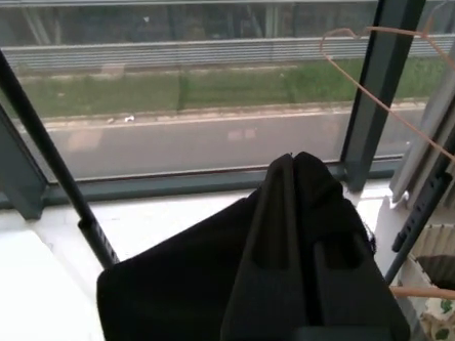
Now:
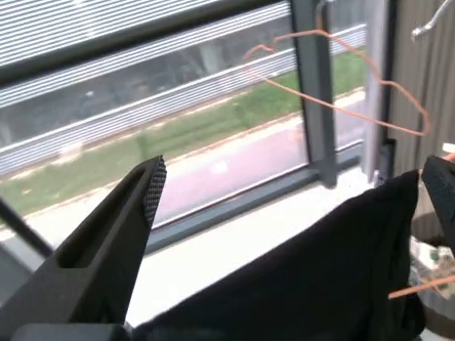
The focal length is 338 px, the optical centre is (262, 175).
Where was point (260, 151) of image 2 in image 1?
[295, 132]
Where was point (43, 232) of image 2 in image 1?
[58, 139]
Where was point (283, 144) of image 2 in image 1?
[316, 131]
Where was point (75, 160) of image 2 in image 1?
[114, 79]
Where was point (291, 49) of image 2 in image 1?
[366, 37]
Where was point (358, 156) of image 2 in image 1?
[393, 170]
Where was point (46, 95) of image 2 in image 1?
[104, 7]
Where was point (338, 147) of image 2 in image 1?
[377, 155]
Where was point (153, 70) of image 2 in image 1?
[217, 15]
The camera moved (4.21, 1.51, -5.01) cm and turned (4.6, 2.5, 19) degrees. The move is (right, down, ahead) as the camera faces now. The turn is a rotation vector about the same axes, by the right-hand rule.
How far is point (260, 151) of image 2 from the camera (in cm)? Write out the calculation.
Same point in image 1: (295, 132)
Lens distortion: small
With the camera's turn undone = (295, 132) rotated by (-4.6, -2.5, -19) degrees = (269, 153)
Shift in x = 269 - 260 = 9 px, too small to triangulate
Depth ~ 166.3 cm
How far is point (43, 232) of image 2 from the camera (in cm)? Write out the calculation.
Same point in image 1: (58, 139)
Lens distortion: small
With the camera's turn undone = (58, 139) rotated by (-4.6, -2.5, -19) degrees = (41, 238)
Shift in y = 238 - 232 = 6 px, too small to triangulate
Depth ~ 144.8 cm
